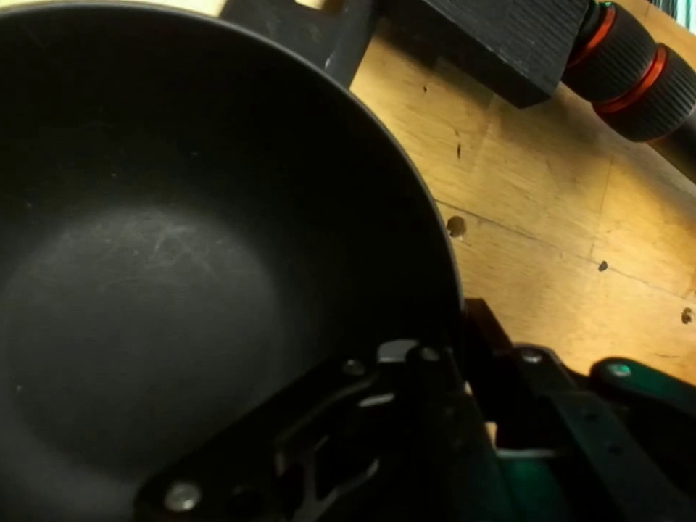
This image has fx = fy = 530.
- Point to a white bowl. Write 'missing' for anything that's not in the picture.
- missing
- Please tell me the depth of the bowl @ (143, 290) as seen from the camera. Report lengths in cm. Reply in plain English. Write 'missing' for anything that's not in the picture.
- The depth of the bowl @ (143, 290) is 17.2 cm.
